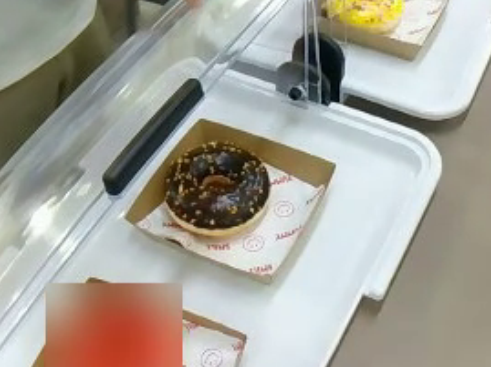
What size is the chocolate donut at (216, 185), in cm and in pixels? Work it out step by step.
True size: about 9.3 cm
Edges: (165, 187), (271, 187)
Apparent size = 271 - 165 = 106 px
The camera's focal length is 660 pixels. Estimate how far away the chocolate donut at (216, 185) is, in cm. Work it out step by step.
Distance = focal length * true size / apparent size = 660 * 9.3 / 106 = 57.9 cm
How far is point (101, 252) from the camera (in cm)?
55.3
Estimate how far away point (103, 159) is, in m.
0.378
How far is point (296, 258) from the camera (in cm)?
55.8
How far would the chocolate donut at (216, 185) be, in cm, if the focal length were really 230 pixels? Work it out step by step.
Distance = focal length * true size / apparent size = 230 * 9.3 / 106 = 20.2 cm
